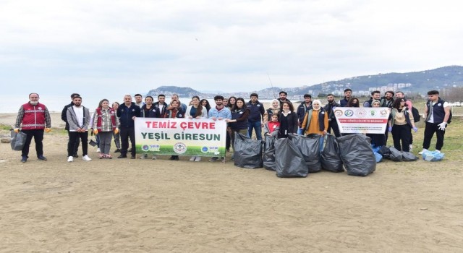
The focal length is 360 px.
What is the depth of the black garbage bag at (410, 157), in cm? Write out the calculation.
Edges: (402, 157), (418, 157)
Real size ~ 39.1 cm
Apparent size = 418 - 402 = 16 px
Distance = focal length * real size / apparent size = 360 * 39.1 / 16 = 879.8 cm
